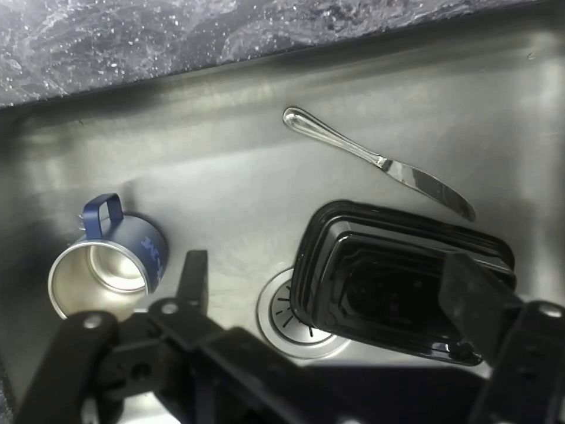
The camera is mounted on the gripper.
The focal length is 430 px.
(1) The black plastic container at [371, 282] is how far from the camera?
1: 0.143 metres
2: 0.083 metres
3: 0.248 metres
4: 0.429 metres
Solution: 4
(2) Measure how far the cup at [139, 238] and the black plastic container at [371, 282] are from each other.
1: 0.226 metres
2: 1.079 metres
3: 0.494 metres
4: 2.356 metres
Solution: 1
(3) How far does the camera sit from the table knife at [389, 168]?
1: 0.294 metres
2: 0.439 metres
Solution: 2
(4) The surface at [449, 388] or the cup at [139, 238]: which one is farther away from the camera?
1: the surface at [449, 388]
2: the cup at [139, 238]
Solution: 2
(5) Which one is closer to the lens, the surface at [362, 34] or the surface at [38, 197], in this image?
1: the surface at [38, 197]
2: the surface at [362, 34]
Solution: 2
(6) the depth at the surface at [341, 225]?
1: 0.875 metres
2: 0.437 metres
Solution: 2
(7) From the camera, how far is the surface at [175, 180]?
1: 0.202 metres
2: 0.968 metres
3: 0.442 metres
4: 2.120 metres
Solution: 3
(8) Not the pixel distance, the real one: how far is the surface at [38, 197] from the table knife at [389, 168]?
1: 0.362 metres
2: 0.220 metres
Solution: 1
